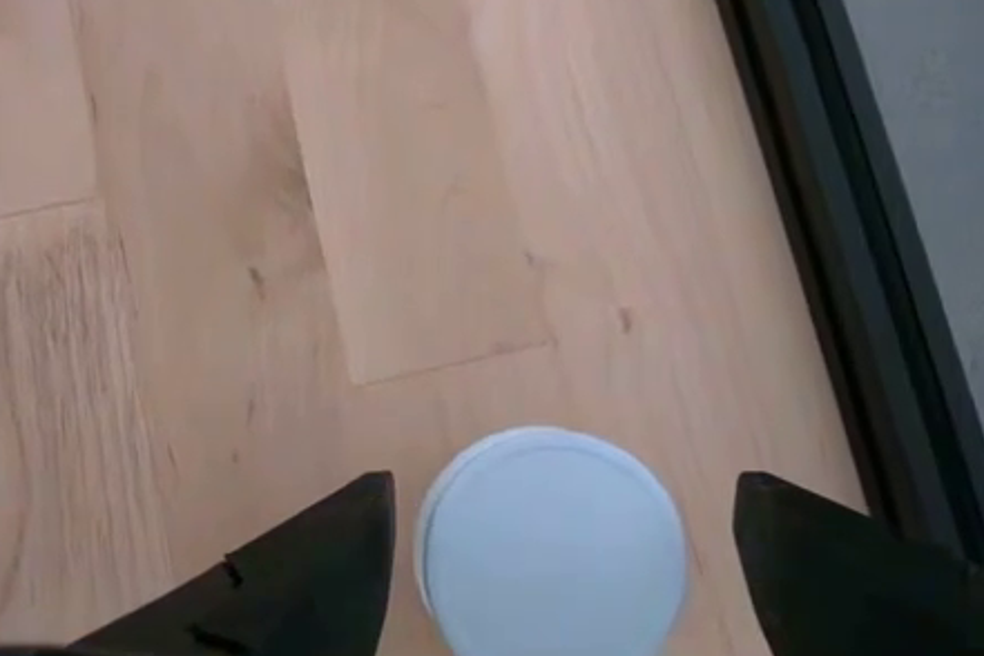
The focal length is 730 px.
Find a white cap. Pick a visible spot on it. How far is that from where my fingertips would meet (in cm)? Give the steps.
Where the fingertips would meet: at (562, 501), depth: about 10.9 cm
White cap: at (550, 543), depth: about 9.5 cm
Ahead = object depth - fingertip depth = 9.5 - 10.9 = -1.4 cm
Right of the fingertips: about -0.3 cm
Down from the fingertips: about 0.3 cm
Distance = sqrt(ahead^2 + right^2 + down^2) = sqrt((-1.4)^2 + (-0.3)^2 + 0.3^2) = 1.5 cm
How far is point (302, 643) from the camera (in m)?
0.070
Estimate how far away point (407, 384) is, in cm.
16.9
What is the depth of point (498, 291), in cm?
17.4
